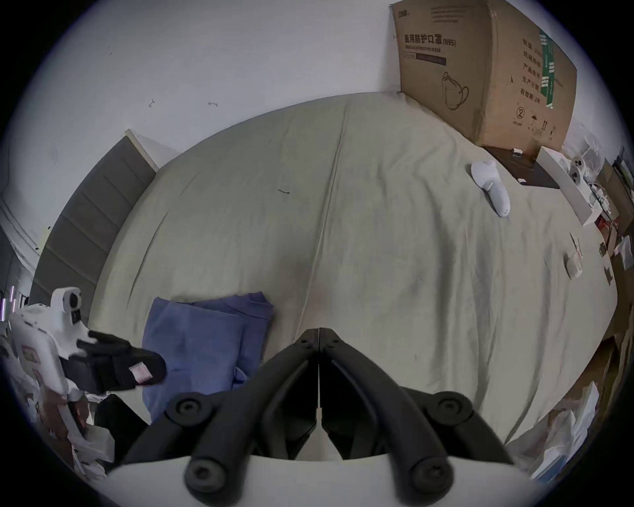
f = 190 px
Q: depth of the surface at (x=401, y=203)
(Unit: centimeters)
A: Approximately 26.6 cm.
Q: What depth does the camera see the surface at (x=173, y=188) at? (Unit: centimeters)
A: Approximately 53.0 cm.
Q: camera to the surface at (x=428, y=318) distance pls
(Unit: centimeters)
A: Approximately 17.8 cm.
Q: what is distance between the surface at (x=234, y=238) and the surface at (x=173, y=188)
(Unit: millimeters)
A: Approximately 493 mm.
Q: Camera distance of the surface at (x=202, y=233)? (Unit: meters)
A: Approximately 0.338 m.
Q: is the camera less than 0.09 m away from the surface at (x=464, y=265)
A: Nope.
